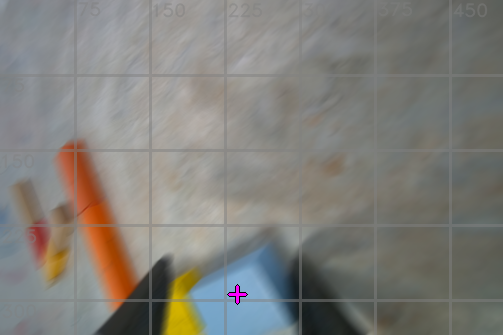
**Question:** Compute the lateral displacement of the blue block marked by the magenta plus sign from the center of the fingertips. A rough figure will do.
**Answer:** 2 millimeters to the right.

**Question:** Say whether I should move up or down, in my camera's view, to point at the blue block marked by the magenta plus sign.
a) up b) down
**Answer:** b

